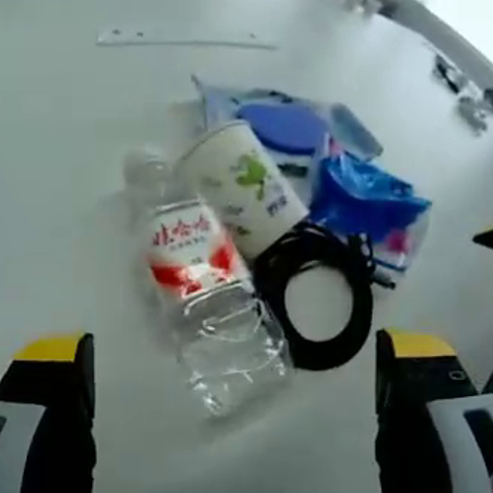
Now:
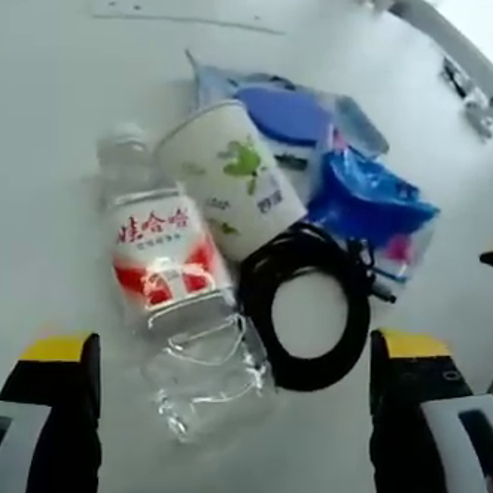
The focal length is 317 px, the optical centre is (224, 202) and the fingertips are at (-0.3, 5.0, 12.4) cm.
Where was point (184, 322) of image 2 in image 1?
[213, 308]
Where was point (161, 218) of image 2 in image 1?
[188, 224]
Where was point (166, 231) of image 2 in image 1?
[192, 235]
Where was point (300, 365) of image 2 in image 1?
[313, 346]
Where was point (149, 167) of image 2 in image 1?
[171, 182]
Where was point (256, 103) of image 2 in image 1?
[258, 119]
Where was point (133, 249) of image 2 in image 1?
[167, 251]
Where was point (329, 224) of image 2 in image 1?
[330, 222]
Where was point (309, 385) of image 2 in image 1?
[321, 365]
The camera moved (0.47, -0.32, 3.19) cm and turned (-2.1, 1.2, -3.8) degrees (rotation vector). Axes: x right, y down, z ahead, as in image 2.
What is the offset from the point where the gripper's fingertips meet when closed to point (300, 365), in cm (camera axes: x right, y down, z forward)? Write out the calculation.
Same point in image 1: (313, 346)
Lens distortion: too large to triangulate
Estimated depth ≈ 17.2 cm
Right of the camera ≈ 4.6 cm
Down from the camera ≈ 10.0 cm
From the fingertips = (right, down, depth) - fingertips = (4.6, 10.0, 17.2) - (-0.3, 5.0, 12.4) = (4.9, 5.0, 4.8) cm
Would the fingertips close on that exact spot? no
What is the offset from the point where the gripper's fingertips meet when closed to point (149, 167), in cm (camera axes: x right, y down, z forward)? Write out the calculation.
Same point in image 1: (171, 182)
Lens distortion: too large to triangulate
Estimated depth ≈ 16.9 cm
Right of the camera = (x - centre x) × depth / focal length = (149 - 224) × 16.9 / 317 = -4.0 cm
Down from the camera = (y - centre y) × depth / focal length = (167 - 202) × 16.9 / 317 = -1.9 cm
From the fingertips = (right, down, depth) - fingertips = (-4.0, -1.9, 16.9) - (-0.3, 5.0, 12.4) = (-3.7, -6.9, 4.5) cm
Would the fingertips close on that exact spot? no
